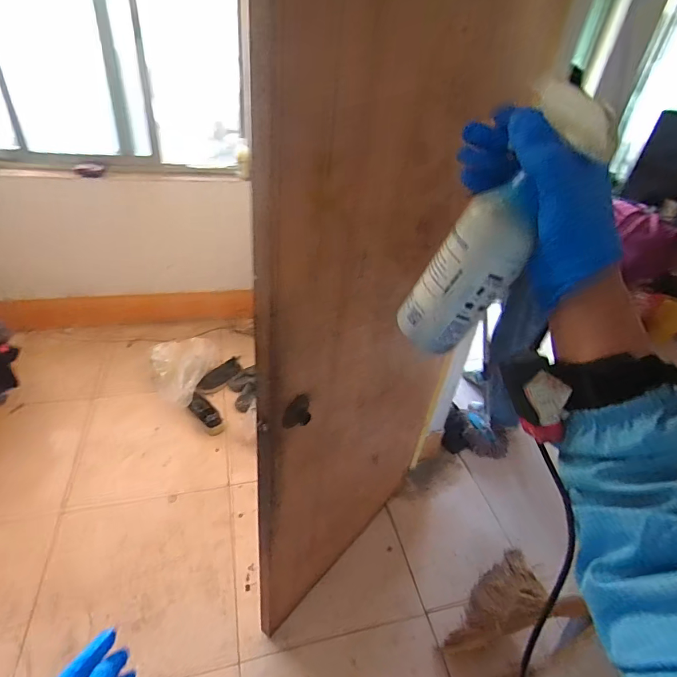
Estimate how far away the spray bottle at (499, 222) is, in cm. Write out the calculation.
Endpoints: (589, 95), (428, 352)
Actual size ≈ 24.7 cm
Size in the image = √((589 − 428)² + (352 − 95)²) = 303 px
Focal length ≈ 420 px
Distance = focal length × actual size ÷ size in the image = 420 × 24.7 ÷ 303 = 34.2 cm
